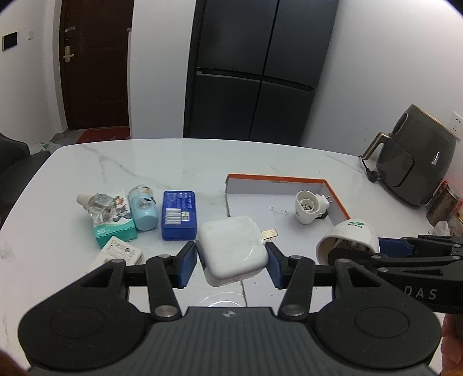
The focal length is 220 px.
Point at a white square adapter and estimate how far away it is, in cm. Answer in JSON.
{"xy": [231, 248], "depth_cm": 12.7}
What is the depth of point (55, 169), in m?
0.420
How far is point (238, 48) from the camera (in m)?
1.039
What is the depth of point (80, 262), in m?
0.274
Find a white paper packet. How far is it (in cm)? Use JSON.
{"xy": [120, 253], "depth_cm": 27.7}
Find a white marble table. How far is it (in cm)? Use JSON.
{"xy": [173, 161], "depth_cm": 50.8}
